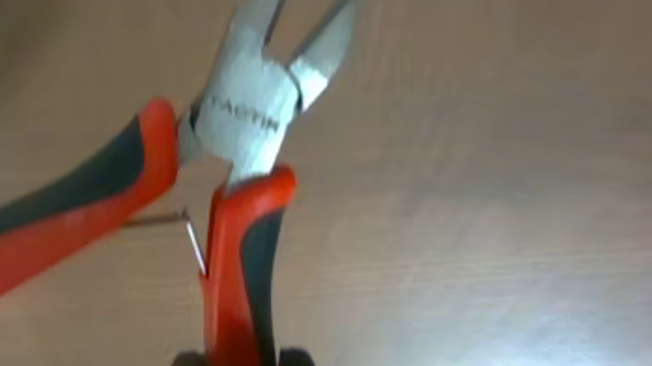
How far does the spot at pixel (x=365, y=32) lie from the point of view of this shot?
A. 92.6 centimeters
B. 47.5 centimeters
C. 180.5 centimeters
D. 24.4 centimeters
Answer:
D
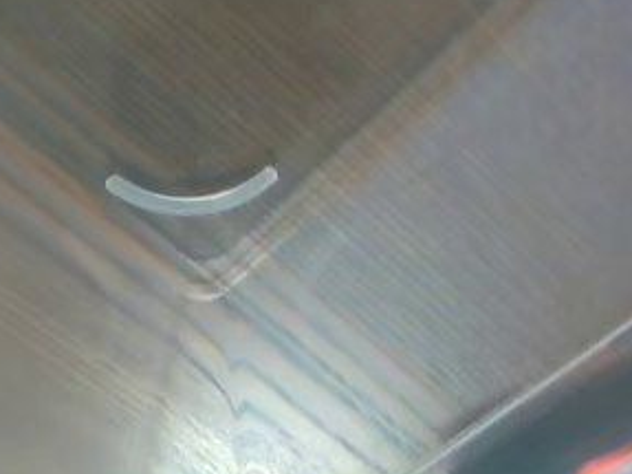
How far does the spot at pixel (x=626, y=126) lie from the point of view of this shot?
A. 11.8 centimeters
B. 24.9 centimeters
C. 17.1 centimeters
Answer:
C
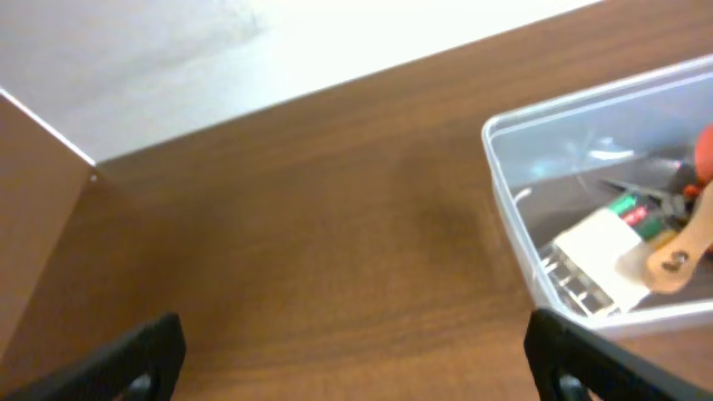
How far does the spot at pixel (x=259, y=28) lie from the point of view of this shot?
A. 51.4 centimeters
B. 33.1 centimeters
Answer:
A
